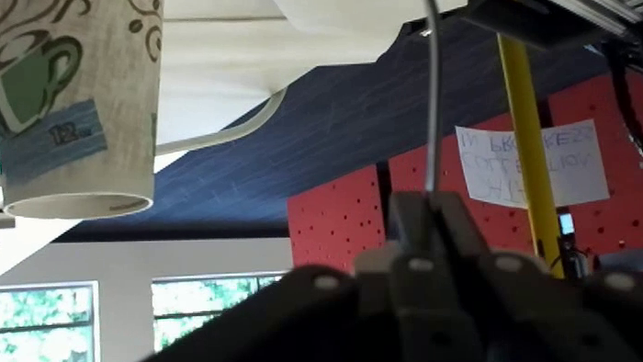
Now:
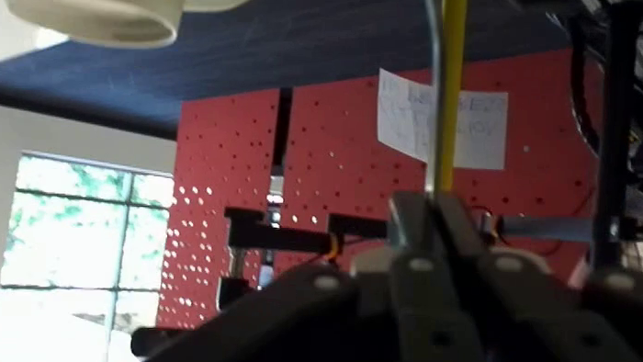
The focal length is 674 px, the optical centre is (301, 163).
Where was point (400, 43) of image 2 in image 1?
[478, 93]
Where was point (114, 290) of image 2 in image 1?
out of view
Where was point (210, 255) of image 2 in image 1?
hidden
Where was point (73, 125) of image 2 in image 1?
[194, 244]
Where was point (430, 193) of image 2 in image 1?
on the gripper
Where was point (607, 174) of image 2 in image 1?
out of view
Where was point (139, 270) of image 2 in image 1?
out of view
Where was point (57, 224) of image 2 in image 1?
hidden
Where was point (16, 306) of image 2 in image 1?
out of view
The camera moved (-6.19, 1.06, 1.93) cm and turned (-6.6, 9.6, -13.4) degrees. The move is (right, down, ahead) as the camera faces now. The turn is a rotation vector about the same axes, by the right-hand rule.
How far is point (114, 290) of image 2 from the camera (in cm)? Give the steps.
In image 1: out of view, so can't triangulate
Depth ≈ 660.5 cm
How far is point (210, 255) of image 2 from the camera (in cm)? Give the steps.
In image 1: hidden, so can't triangulate
Depth ≈ 459.9 cm
